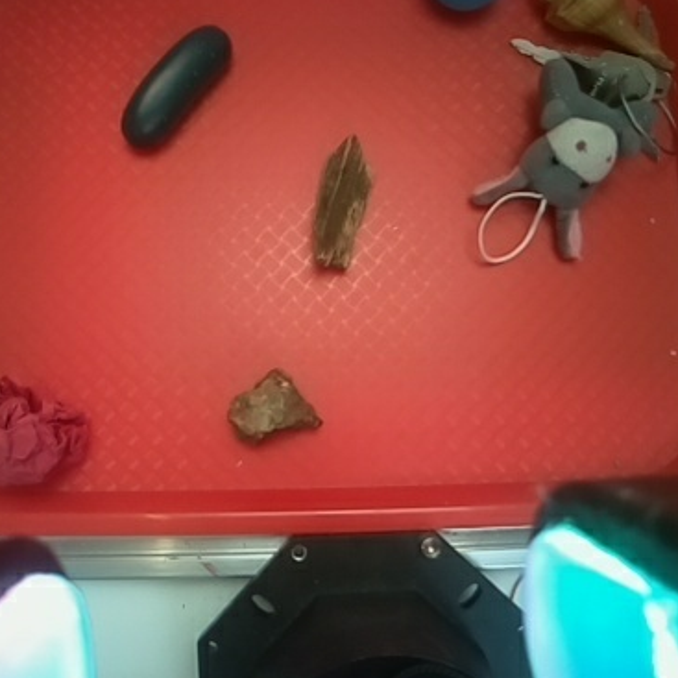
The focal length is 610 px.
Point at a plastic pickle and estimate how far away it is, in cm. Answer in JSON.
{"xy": [176, 87], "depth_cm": 28.7}
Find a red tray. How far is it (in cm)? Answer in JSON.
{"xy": [121, 314], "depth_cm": 29.5}
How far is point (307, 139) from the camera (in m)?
0.303
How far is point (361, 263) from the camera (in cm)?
29.9
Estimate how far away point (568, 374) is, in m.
0.296
